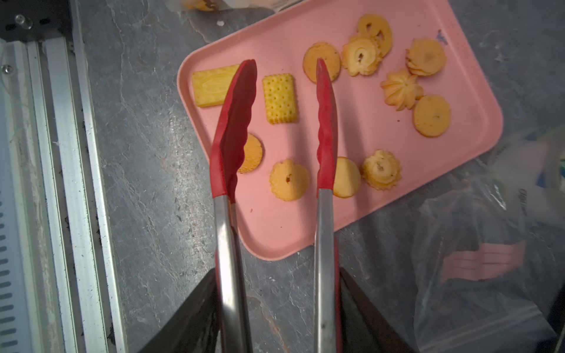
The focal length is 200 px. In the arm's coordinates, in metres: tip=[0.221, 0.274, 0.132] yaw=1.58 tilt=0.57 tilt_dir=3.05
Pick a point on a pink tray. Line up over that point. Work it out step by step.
Pink tray: pixel (275, 232)
Spot straight below the gripper: (272, 234)
Offset right in the image ≈ 0.003 m
Offset up in the image ≈ 0.001 m
Image right, in the arm's axes = (cos(yaw), sin(yaw)) = (cos(1.58), sin(1.58)) = (-0.009, 1.000)
Image up, in the arm's axes = (-sin(yaw), cos(yaw)) = (-1.000, -0.009)
Move = offset right × image right + offset up × image up = 0.003 × (-0.009, 1.000) + 0.001 × (-1.000, -0.009) = (-0.001, 0.003) m
New position = tip + move = (0.221, 0.274) + (-0.001, 0.003) = (0.220, 0.277) m
Length of the move = √((-0.001)² + 0.003²) = 0.003 m
Lined up before the move (within 0.02 m)? 0.003 < 0.02, so yes
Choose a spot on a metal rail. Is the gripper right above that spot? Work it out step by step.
Metal rail: pixel (58, 183)
Spot straight below the gripper: (272, 234)
Offset right in the image ≈ -0.230 m
Offset up in the image ≈ 0.048 m
Image right, in the arm's axes = (cos(yaw), sin(yaw)) = (cos(1.58), sin(1.58)) = (-0.009, 1.000)
Image up, in the arm's axes = (-sin(yaw), cos(yaw)) = (-1.000, -0.009)
Move = offset right × image right + offset up × image up = -0.230 × (-0.009, 1.000) + 0.048 × (-1.000, -0.009) = (-0.046, -0.230) m
New position = tip + move = (0.221, 0.274) + (-0.046, -0.230) = (0.175, 0.044) m
Length of the move = √((-0.046)² + (-0.230)²) = 0.235 m
Lined up (within 0.02 m)? 0.235 ≥ 0.02, so no
